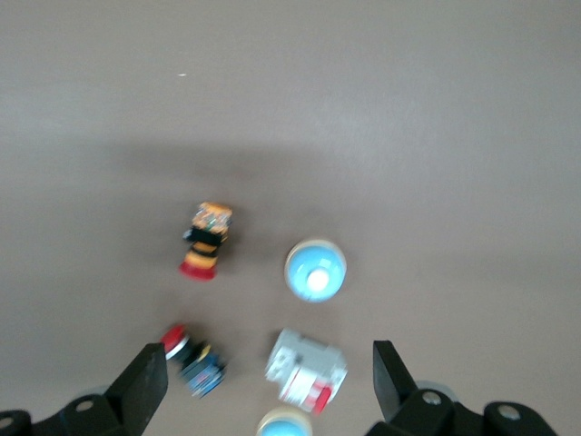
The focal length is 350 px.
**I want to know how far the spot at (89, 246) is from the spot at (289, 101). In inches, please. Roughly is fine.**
11

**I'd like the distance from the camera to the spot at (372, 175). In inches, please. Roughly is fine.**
15

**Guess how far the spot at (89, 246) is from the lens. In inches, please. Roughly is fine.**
15

